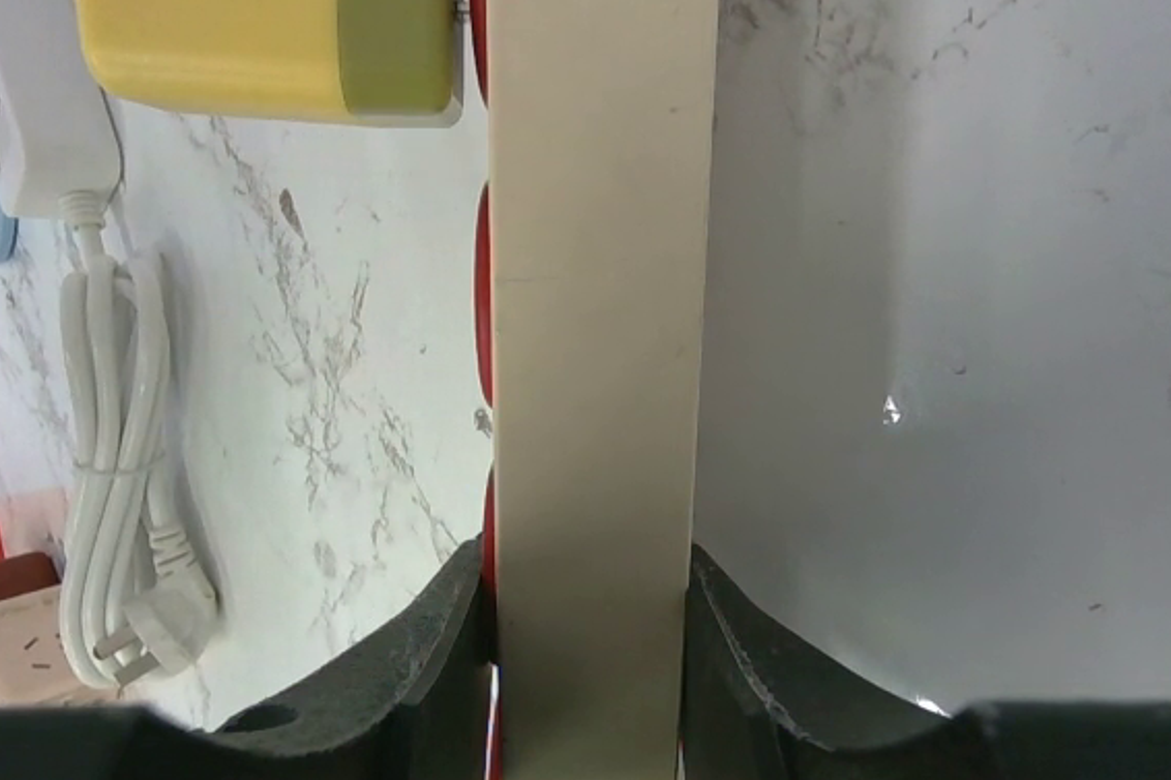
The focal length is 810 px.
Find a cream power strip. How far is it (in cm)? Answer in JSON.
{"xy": [38, 108], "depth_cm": 28.2}
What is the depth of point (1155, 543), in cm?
10.8
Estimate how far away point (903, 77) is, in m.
0.12
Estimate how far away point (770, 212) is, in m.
0.14
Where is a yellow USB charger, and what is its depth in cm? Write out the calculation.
Location: (338, 38)
Edge pixels: (81, 38), (456, 38)
Size in pixels = 456 - 81 = 375 px
True size ≈ 5.0 cm
Depth = focal length × true size / size in pixels = 810 × 5.0 / 375 = 10.8 cm
